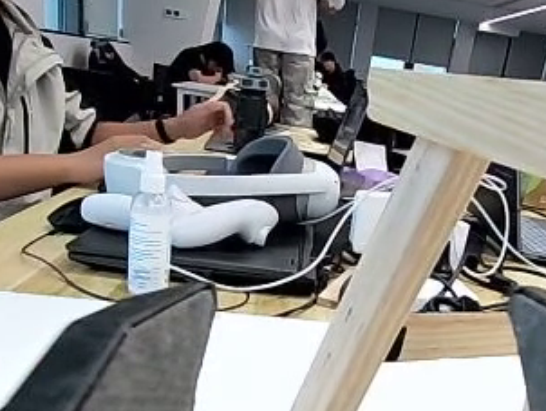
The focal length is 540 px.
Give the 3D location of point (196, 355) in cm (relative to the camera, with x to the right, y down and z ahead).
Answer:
(-1.3, 2.6, 9.5)

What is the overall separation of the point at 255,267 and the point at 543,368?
533mm

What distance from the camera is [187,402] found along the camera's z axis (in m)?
0.090

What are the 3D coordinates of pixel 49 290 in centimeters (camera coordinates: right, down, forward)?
(-20.9, 8.4, 56.0)

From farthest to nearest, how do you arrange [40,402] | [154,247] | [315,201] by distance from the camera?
1. [315,201]
2. [154,247]
3. [40,402]

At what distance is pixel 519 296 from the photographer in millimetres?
91

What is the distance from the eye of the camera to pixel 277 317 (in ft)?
1.726

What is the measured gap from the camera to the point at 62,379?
0.065 meters

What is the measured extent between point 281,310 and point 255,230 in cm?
11.7

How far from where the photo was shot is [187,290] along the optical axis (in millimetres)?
96

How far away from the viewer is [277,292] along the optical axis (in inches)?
23.69

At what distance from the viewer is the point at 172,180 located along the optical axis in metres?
0.689

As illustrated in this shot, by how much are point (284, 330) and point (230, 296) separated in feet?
0.321

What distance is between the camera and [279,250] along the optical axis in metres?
0.663

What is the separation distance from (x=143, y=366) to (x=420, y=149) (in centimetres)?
17.6

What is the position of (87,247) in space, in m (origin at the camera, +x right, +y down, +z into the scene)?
(-0.193, 0.047, 0.624)

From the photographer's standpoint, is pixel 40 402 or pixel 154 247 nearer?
pixel 40 402

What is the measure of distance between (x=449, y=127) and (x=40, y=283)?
491mm

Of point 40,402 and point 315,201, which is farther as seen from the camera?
point 315,201

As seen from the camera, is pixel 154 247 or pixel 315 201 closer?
pixel 154 247

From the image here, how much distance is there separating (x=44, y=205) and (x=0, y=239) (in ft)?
0.692

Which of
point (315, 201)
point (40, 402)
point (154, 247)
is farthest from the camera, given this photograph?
point (315, 201)

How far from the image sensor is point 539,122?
0.477 ft
